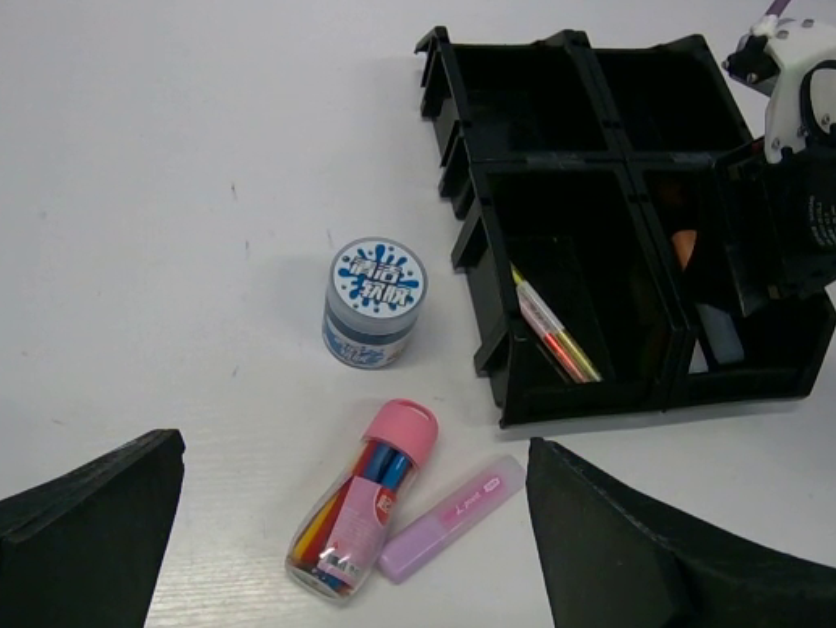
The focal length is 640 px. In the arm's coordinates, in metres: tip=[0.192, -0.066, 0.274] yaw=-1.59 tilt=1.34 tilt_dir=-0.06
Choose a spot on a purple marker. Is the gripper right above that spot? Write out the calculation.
Purple marker: at (453, 520)
Spot straight below the gripper: (300, 593)
Error right in the image ≈ 0.093 m
Error up in the image ≈ 0.046 m
Image right, in the arm's axes = (cos(yaw), sin(yaw)) = (cos(-1.59), sin(-1.59)) = (-0.019, -1.000)
Image up, in the arm's axes = (-sin(yaw), cos(yaw)) = (1.000, -0.019)
Move = error right * image right + error up * image up = 0.093 * (-0.019, -1.000) + 0.046 * (1.000, -0.019) = (0.044, -0.094) m
Goal = tip + move = (0.192, -0.066) + (0.044, -0.094) = (0.236, -0.160) m
Distance to move = sqrt(0.044^2 + (-0.094)^2) = 0.104 m
Lined up (within 0.02 m)? 0.104 >= 0.02, so no
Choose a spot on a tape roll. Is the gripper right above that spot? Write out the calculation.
Tape roll: at (377, 305)
Spot straight below the gripper: (300, 593)
Error right in the image ≈ 0.035 m
Error up in the image ≈ 0.164 m
Image right, in the arm's axes = (cos(yaw), sin(yaw)) = (cos(-1.59), sin(-1.59)) = (-0.019, -1.000)
Image up, in the arm's axes = (-sin(yaw), cos(yaw)) = (1.000, -0.019)
Move = error right * image right + error up * image up = 0.035 * (-0.019, -1.000) + 0.164 * (1.000, -0.019) = (0.163, -0.038) m
Goal = tip + move = (0.192, -0.066) + (0.163, -0.038) = (0.355, -0.104) m
Distance to move = sqrt(0.163^2 + (-0.038)^2) = 0.167 m
Lined up (within 0.02 m)? 0.167 >= 0.02, so no
